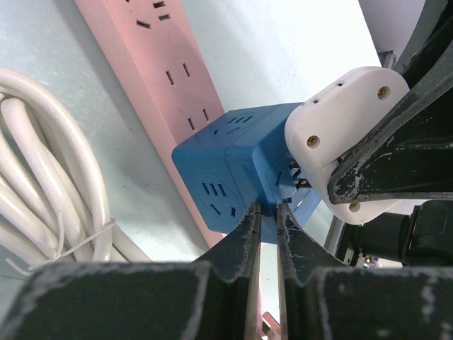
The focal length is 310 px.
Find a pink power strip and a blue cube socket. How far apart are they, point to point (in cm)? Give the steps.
Pink power strip: at (139, 27), depth ≈ 15.1 cm
Blue cube socket: at (233, 159), depth ≈ 14.1 cm
Gap across the image ≈ 8.2 cm
Depth gap = 15.1 − 14.1 = 1.0 cm
Total distance = √(gap across the image² + depth gap²) = √(8.2² + 1.0²) = 8.3 cm
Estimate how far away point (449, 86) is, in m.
0.11
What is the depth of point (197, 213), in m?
0.19
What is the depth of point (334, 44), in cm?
36.7
